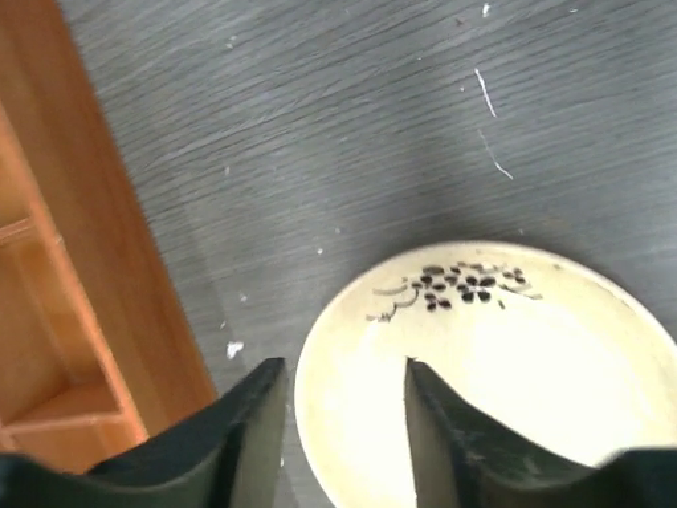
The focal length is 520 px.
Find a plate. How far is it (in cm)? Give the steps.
Location: (539, 342)
Endpoints: (306, 455), (646, 309)
Apparent size = √((646 − 306)² + (455 − 309)²) = 370 px
Actual size ≈ 14.5 cm
Distance = focal length × actual size / apparent size = 520 × 14.5 / 370 = 20.4 cm
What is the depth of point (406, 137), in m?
0.19
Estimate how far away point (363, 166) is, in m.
0.20
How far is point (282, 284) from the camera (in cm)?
22.6
